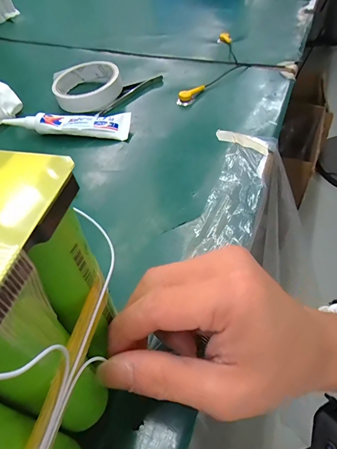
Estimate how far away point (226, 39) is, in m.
0.439
